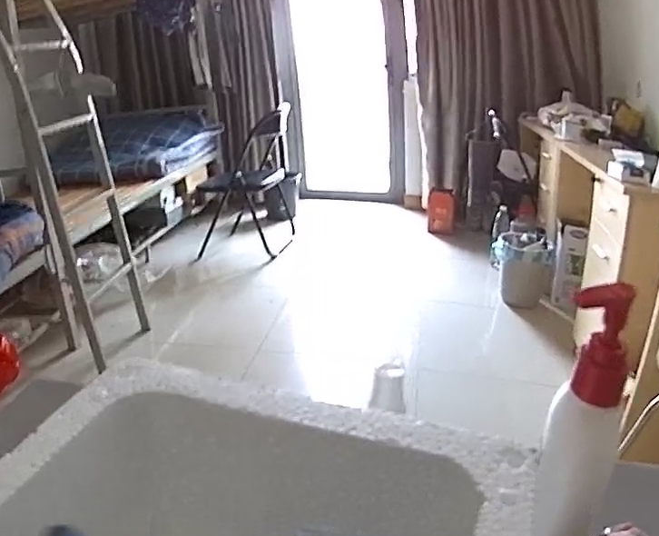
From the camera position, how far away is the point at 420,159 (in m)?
3.719

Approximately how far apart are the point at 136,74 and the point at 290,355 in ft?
8.586

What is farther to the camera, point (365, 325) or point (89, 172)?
point (89, 172)

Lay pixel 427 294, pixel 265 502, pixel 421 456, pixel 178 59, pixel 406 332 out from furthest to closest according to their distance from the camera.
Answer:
1. pixel 178 59
2. pixel 427 294
3. pixel 406 332
4. pixel 265 502
5. pixel 421 456

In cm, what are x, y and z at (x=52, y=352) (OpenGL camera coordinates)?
(-107.6, -30.8, -196.3)

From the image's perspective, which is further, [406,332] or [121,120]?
[121,120]

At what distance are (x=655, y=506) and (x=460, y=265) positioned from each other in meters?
2.564

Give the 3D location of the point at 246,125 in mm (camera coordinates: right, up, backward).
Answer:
(-505, 951, -3597)

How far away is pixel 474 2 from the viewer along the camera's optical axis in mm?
3162

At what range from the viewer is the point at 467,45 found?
128.73 inches

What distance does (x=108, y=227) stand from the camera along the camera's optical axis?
2688mm

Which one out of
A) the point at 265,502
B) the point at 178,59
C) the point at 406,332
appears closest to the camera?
the point at 265,502

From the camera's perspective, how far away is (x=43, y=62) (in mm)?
1731

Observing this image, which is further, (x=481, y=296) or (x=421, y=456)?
(x=481, y=296)

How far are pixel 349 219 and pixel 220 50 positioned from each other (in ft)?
4.462

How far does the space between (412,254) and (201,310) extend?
4.020ft

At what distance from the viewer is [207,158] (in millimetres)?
3429

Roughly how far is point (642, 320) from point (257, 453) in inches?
69.05

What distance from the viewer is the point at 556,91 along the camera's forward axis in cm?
326.3

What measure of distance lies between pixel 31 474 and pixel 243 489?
8.1 centimetres

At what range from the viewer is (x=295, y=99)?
3692 millimetres

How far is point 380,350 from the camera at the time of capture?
2076mm

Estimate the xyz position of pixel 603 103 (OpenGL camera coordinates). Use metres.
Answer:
(1.784, 1.121, -3.159)
